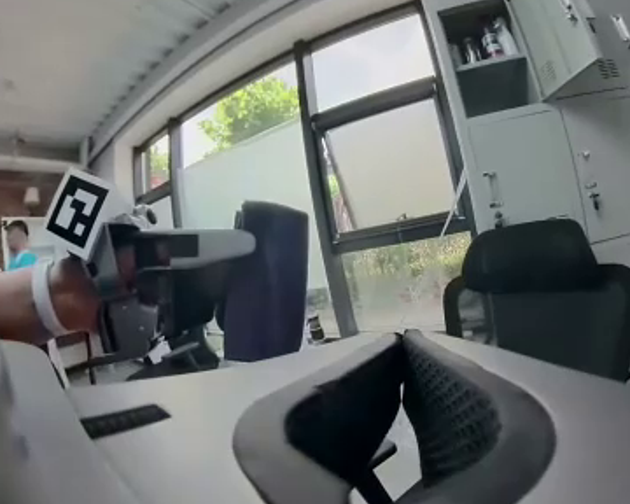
Estimate depth: point column 258, row 182.
[a] 2086 mm [b] 4339 mm

[a]

In the actual world, point column 594, row 172 is how far from the chair near column 545, row 293?
[a] 1850 mm [b] 392 mm [c] 852 mm [d] 181 mm

[b]

camera distance: the chair near column 545, row 293 less than point column 592, row 279?
[a] No [b] Yes

[a]

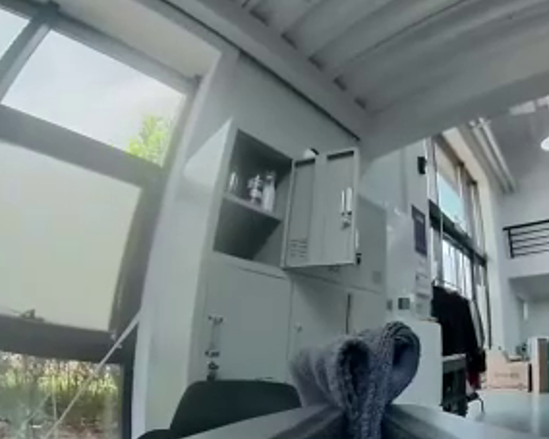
Estimate depth: point column 159, row 300.
[a] 1072 mm [b] 1544 mm

[a]

In the actual world, point column 273, row 165 is how far from point column 120, row 380?
[a] 707 mm [b] 1166 mm

[b]

camera distance: point column 273, row 165 less than point column 520, row 407?
[a] No [b] Yes

[b]

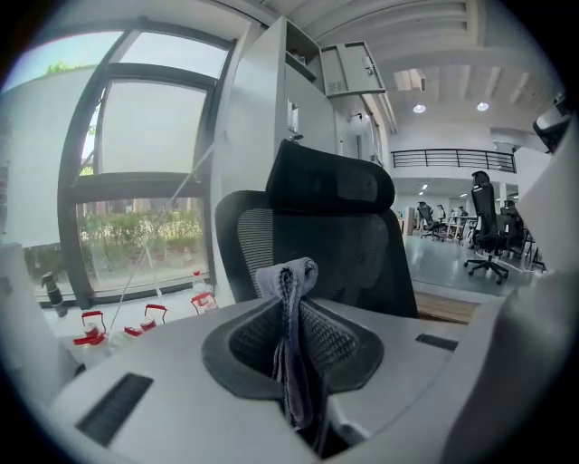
Estimate depth: the grey cloth near column 288, row 282.
[a] 156 mm [b] 100 mm

[b]

In the actual world, point column 167, row 293 is how far from the grey cloth near column 288, row 282?
[a] 239 mm [b] 2135 mm [c] 496 mm [d] 1029 mm

[d]

camera distance: point column 251, row 112 less than point column 280, row 183?
[a] No [b] Yes

[a]

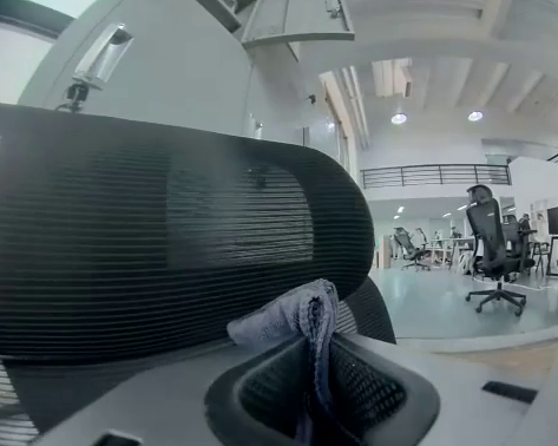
Estimate depth: point column 223, row 106.
[a] 305 mm [b] 143 mm [c] 1376 mm [d] 648 mm

[a]

In the actual world, point column 283, row 94 is how far from point column 194, row 104?
[a] 355 mm [b] 1096 mm [c] 202 mm [d] 624 mm

[a]

camera distance: point column 283, row 94 less than point column 296, row 172?
[a] Yes [b] No

[b]

